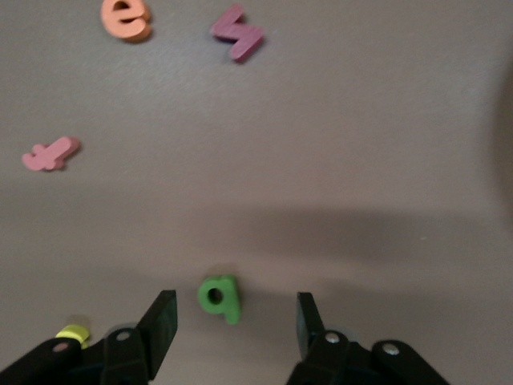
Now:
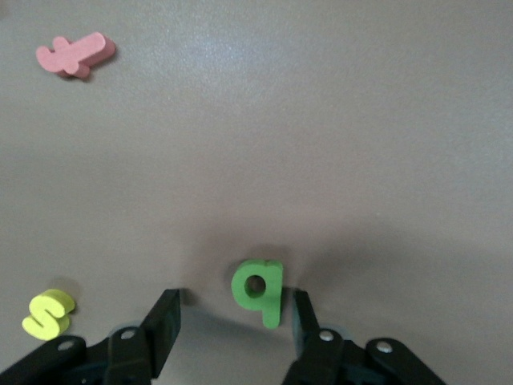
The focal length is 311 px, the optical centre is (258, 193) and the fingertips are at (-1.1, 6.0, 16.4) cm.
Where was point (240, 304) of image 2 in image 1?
[207, 311]
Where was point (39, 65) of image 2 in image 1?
[26, 167]
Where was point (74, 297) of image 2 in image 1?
[86, 327]
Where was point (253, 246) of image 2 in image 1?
[210, 266]
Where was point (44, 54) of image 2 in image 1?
[28, 158]
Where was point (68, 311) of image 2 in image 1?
[85, 339]
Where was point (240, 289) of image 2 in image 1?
[205, 300]
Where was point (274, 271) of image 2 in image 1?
[226, 283]
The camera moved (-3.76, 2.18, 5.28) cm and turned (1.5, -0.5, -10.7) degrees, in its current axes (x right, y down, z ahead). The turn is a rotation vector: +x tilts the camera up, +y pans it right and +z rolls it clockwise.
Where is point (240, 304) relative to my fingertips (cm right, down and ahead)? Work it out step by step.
In image 1: (207, 311)
Lens distortion: small
Corrected for the turn = (207, 311) rotated by (-1.5, 0.5, 10.7) degrees = (187, 309)
Parallax in x = 187 - 240 = -53 px
Pixels from centre = 187 - 258 = -71 px
Depth = (focal length · move right - pixels from centre · move ahead) / parallax = (311 · (-3.76) - (-71) · 5.28) / (-53) = (-1169.36 - (-374.88)) / (-53) = -794.48 / (-53) = 15.0 cm
Right of the camera = (x - centre x) · depth / focal length = (240 - 258) · 15.0 / 311 = -0.9 cm
Down from the camera = (y - centre y) · depth / focal length = (304 - 193) · 15.0 / 311 = 5.4 cm
From the fingertips = (right, down, depth) - fingertips = (-0.9, 5.4, 15.0) - (-1.1, 6.0, 16.4) = (0.2, -0.6, -1.4) cm
Would closing now pinch that exact spot? yes
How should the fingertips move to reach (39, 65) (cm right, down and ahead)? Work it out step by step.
In image 1: (26, 167)
Lens distortion: small
Corrected for the turn = (26, 167) rotated by (-1.5, 0.5, 10.7) degrees = (39, 133)
Parallax in y = 133 - 65 = 68 px
Pixels from centre = 133 - 193 = -60 px
Depth = (focal length · move down - pixels from centre · move ahead) / parallax = (311 · 2.18 - (-60) · 5.28) / 68 = (677.98 - (-316.8)) / 68 = 994.78 / 68 = 14.6 cm
Right of the camera = (x - centre x) · depth / focal length = (39 - 258) · 14.6 / 311 = -10.3 cm
Down from the camera = (y - centre y) · depth / focal length = (65 - 193) · 14.6 / 311 = -6.0 cm
From the fingertips = (right, down, depth) - fingertips = (-10.3, -6.0, 14.6) - (-1.1, 6.0, 16.4) = (-9.2, -12.0, -1.8) cm
Would closing now pinch that exact spot? no
